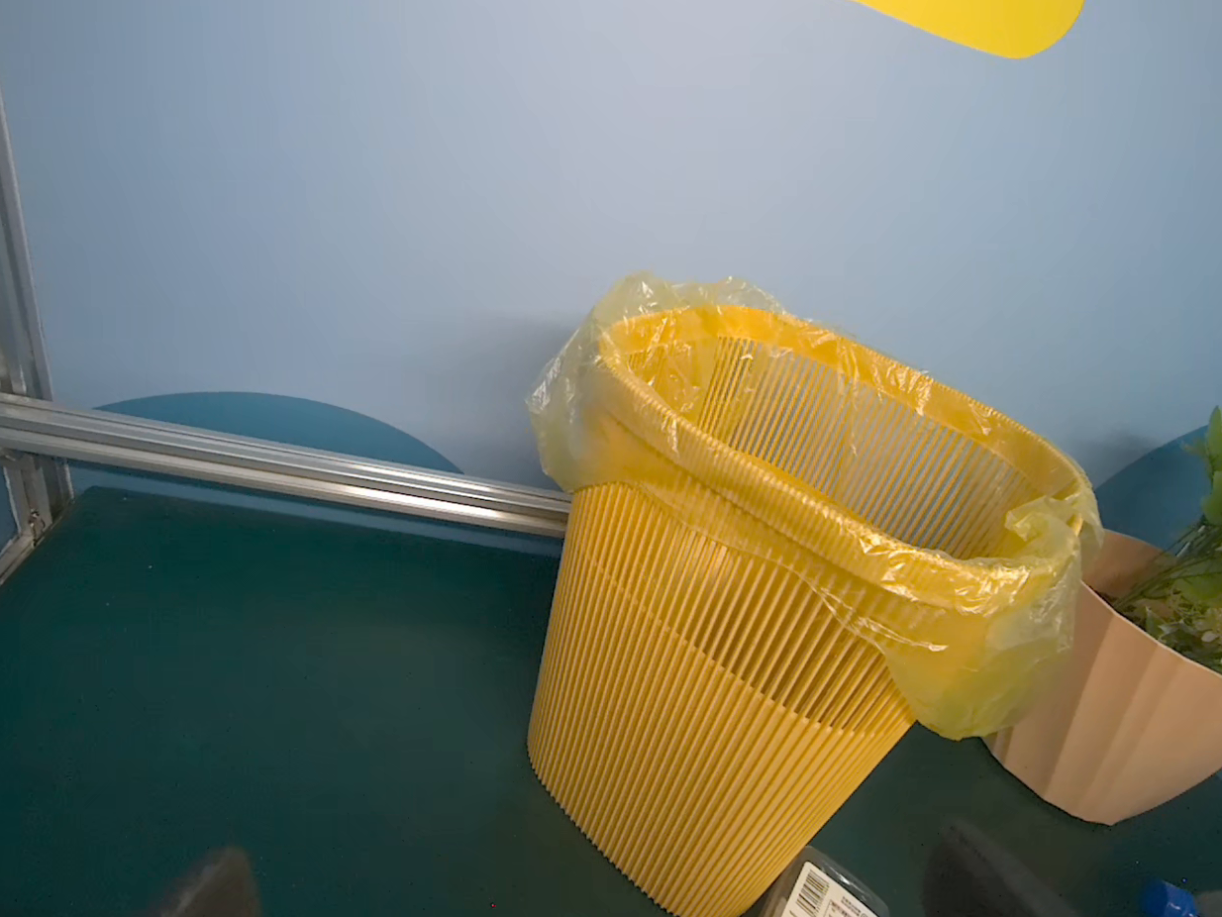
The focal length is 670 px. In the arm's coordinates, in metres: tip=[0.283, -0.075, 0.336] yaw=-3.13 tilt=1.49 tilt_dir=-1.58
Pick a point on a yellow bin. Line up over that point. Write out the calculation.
Yellow bin: at (819, 576)
Going straight down, the gripper lands: below the picture
Offset right in the picture: about 0.123 m
Offset up in the picture: about 0.165 m
Picture right, in the arm's axes = (cos(yaw), sin(yaw)) = (cos(-3.13), sin(-3.13)) = (-1.000, -0.012)
Picture up, in the arm's axes = (-sin(yaw), cos(yaw)) = (0.012, -1.000)
Move = offset right * picture right + offset up * picture up = 0.123 * (-1.000, -0.012) + 0.165 * (0.012, -1.000) = (-0.121, -0.166) m
Goal = tip + move = (0.283, -0.075) + (-0.121, -0.166) = (0.162, -0.241) m
Length of the move = sqrt((-0.121)^2 + (-0.166)^2) = 0.205 m
Lined up before the move (within 0.02 m)? 0.205 >= 0.02, so no
